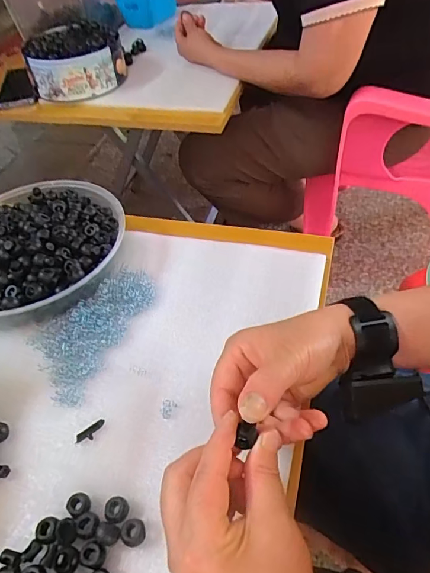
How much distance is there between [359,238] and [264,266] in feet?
2.496

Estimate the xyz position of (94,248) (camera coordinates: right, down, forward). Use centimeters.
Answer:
(-13.2, -4.2, 47.9)

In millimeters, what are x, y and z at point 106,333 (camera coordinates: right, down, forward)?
(-108, 47, 437)

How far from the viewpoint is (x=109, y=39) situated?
2.583ft

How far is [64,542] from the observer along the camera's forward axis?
313mm

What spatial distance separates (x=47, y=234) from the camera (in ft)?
1.553

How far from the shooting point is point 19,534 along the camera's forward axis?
32.7cm

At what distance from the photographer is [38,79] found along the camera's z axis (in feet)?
2.554

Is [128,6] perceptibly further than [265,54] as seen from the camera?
Yes

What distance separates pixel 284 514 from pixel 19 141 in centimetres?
166.0

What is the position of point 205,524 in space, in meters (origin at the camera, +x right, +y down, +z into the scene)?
(-0.005, 0.133, 0.245)

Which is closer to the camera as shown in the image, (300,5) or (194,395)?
(194,395)

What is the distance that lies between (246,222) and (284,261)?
0.552m

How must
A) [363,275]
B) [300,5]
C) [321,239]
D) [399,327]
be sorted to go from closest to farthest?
[399,327] → [321,239] → [300,5] → [363,275]

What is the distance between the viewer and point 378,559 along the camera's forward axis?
420mm

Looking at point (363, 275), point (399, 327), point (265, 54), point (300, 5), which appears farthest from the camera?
point (363, 275)

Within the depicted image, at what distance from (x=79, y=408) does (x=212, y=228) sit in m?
0.260

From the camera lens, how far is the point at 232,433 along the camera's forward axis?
280mm

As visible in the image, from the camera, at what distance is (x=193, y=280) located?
482mm

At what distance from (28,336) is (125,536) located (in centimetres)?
22.6

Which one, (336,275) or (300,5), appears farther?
(336,275)

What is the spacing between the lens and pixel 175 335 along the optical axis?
438 mm

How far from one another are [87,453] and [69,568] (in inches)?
3.30
